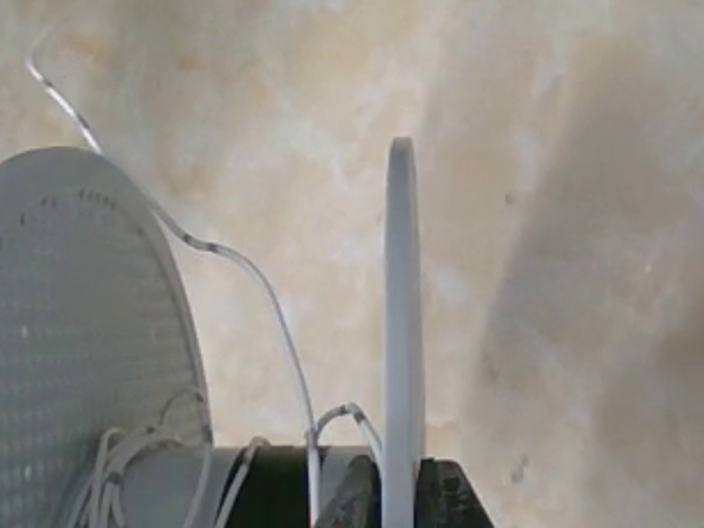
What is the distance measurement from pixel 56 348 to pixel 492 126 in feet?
0.745

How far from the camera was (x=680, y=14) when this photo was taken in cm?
31.9

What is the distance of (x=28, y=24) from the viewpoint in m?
0.612

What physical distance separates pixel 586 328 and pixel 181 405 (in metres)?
0.156

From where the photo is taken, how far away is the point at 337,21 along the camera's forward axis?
43.0cm

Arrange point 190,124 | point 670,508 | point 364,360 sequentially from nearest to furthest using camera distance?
1. point 670,508
2. point 364,360
3. point 190,124

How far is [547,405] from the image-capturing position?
13.42 inches

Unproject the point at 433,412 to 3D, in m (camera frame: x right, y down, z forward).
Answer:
(0.032, 0.057, 0.376)

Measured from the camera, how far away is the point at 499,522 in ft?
1.150

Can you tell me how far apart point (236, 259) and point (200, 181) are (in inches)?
1.89

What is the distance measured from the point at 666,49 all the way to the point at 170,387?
0.648 feet

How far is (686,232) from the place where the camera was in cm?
31.1

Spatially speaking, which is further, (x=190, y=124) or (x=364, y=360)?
(x=190, y=124)

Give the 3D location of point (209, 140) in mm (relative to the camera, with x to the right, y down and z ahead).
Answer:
(-66, -58, 485)

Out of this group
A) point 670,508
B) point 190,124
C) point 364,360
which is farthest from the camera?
point 190,124

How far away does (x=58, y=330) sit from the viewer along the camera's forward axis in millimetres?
180

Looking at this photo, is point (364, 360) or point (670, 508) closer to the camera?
point (670, 508)

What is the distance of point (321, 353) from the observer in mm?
422

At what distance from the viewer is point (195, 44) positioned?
1.635ft

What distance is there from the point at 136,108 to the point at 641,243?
301 millimetres

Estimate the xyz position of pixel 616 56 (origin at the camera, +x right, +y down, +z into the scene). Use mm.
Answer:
(90, -70, 335)

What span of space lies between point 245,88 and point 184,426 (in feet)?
0.864
